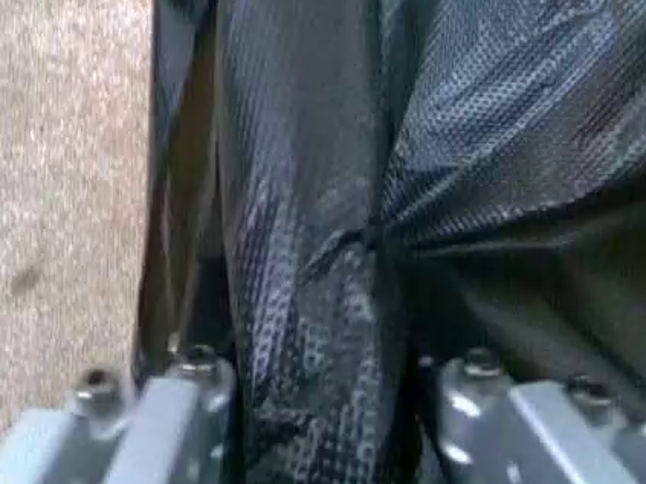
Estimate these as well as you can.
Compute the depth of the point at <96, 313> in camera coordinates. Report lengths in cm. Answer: 31.3 centimetres
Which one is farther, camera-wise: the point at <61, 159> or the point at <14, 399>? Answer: the point at <61, 159>
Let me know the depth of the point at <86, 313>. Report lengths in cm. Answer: 31.2 centimetres
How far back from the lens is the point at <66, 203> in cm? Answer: 32.6 centimetres
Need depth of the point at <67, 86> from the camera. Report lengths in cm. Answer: 34.6 centimetres
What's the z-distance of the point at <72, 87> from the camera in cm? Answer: 34.7 centimetres
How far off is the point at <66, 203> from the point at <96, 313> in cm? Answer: 6.3 centimetres
